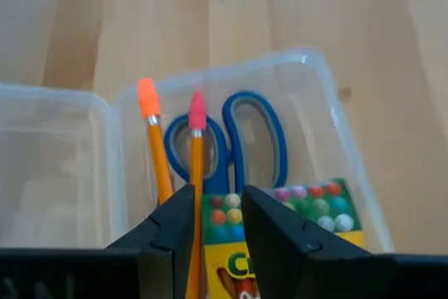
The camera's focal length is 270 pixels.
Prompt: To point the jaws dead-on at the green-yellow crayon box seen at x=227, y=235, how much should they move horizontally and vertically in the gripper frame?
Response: 5 mm right and 25 mm down

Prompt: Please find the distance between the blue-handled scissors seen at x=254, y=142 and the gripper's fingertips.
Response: 81 mm

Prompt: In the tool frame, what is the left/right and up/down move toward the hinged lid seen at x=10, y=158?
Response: 159 mm left and 22 mm down

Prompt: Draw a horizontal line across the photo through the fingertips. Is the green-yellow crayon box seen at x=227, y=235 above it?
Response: no

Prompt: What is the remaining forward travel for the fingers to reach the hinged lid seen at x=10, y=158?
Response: 103 mm

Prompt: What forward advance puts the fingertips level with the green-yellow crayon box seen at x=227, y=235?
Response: 10 mm

